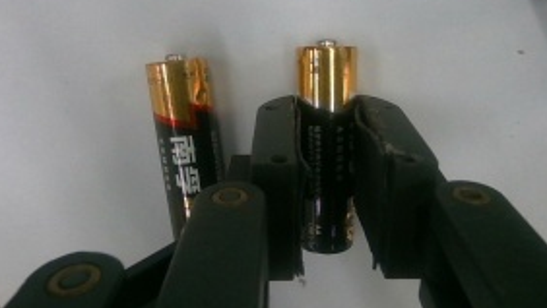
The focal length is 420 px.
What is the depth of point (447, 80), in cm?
10.4
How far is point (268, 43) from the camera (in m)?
0.104
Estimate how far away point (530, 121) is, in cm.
10.6
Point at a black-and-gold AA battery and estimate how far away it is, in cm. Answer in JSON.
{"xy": [175, 76], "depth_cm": 9.5}
